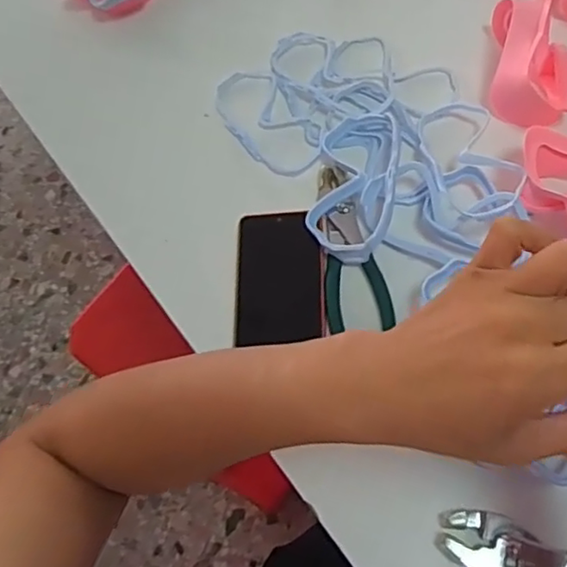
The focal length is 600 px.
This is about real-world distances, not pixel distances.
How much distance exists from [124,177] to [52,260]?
0.819 meters

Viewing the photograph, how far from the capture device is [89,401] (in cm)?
36.0

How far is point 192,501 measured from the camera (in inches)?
49.61

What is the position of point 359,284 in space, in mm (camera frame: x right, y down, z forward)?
(70, 0, 535)

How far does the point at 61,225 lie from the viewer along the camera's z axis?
1.586 metres

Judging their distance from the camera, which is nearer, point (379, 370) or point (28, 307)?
point (379, 370)

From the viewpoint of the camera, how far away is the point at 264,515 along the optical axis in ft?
4.040

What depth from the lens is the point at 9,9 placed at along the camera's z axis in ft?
2.575

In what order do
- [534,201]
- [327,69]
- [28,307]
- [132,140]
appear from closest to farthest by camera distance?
[534,201], [327,69], [132,140], [28,307]

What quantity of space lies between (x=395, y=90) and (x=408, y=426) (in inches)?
16.78

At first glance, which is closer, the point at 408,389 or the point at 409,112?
the point at 408,389

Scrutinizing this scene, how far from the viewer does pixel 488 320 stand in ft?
0.781

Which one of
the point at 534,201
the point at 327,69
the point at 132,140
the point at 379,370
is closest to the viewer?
the point at 379,370

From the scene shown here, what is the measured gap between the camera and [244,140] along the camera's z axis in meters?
0.606

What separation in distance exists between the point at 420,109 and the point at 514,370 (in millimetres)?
414

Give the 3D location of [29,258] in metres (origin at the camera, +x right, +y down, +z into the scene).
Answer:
(-0.614, -0.071, 1.569)

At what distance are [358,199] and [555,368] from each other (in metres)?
0.340

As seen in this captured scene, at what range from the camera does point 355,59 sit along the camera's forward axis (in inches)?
24.41

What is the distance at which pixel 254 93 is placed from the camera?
62.5 centimetres

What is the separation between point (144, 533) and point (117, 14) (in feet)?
3.221

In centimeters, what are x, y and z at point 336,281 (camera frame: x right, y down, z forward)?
(4.9, -0.3, 53.1)

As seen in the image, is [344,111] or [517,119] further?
[344,111]

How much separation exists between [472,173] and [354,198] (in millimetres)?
112
